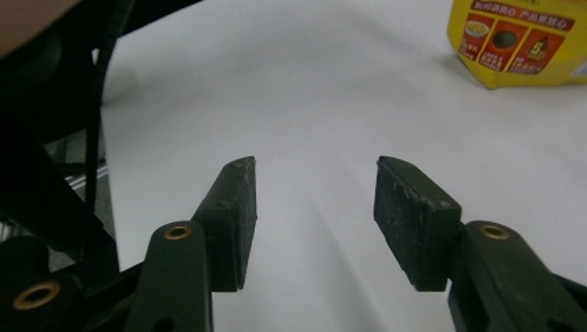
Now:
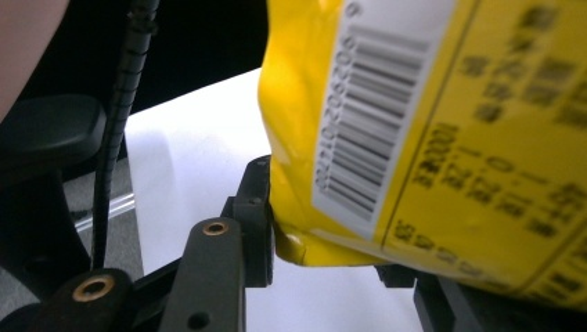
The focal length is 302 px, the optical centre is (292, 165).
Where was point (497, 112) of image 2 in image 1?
out of view
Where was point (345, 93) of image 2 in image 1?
out of view
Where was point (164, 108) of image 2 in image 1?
[135, 37]
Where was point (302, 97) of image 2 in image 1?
out of view
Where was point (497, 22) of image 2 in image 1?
out of view
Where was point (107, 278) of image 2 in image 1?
on the gripper
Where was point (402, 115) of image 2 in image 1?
out of view
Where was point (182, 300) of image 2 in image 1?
on the gripper
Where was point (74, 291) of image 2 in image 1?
on the gripper
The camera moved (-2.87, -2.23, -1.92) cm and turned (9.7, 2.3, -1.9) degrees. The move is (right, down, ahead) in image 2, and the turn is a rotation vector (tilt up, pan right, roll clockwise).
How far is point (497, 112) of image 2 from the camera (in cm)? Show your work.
In image 1: out of view, so can't triangulate
Estimated depth ≈ 4.1 cm
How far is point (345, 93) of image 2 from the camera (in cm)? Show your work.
In image 1: out of view, so can't triangulate
Estimated depth ≈ 5.2 cm
